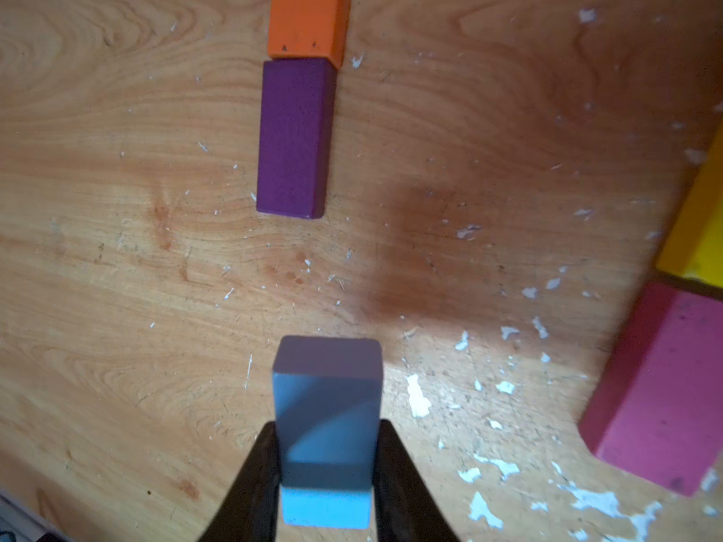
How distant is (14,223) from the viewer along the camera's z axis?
0.206 metres

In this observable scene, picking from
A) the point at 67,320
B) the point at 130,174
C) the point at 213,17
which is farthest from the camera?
the point at 67,320

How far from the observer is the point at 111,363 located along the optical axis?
0.201 meters

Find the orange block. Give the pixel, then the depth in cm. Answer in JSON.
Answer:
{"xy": [305, 23], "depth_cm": 11.8}

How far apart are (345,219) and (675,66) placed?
4.66 inches

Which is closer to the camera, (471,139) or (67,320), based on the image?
(471,139)

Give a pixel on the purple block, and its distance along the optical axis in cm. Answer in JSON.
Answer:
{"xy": [294, 136], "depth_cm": 12.6}

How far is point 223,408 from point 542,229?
18.8cm

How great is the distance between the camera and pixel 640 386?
0.110m

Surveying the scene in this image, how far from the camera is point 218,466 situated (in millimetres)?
189

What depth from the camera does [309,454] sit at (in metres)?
0.085

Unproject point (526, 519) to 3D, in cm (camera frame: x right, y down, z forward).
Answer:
(7.1, 10.1, 14.4)

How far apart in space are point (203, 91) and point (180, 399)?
0.174 metres

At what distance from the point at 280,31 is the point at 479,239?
0.114 metres

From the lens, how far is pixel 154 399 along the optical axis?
0.195m

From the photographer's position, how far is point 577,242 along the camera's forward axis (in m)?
0.120

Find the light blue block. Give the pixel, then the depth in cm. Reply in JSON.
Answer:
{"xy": [327, 399], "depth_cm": 8.0}

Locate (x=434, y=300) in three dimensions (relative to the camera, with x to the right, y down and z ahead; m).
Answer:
(0.031, 0.012, 0.137)

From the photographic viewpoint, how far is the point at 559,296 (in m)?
0.125

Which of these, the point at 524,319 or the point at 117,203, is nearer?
the point at 524,319
